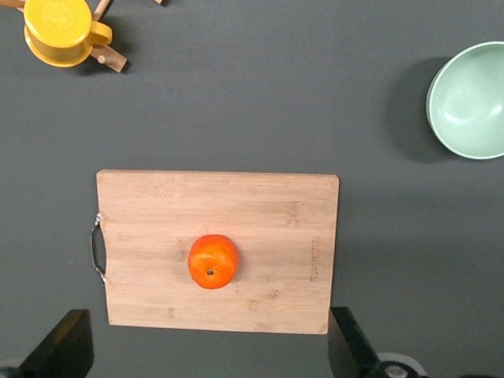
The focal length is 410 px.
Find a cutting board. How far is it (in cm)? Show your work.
Position in the image: (279, 216)
Opposite edges: (106, 249), (333, 254)
Size in the image = √((333 − 106)² + (254 − 249)²) = 227 px
Real size ≈ 32.3 cm
Depth = focal length × real size ÷ size in the image = 410 × 32.3 ÷ 227 = 58.3 cm
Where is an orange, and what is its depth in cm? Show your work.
Position in the image: (214, 254)
Opposite edges: (213, 235), (213, 288)
Size in the image = 288 − 235 = 53 px
Real size ≈ 6.9 cm
Depth = focal length × real size ÷ size in the image = 410 × 6.9 ÷ 53 = 53.4 cm
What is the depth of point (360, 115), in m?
0.531
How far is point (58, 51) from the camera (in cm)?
44.4
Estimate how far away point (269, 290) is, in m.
0.583
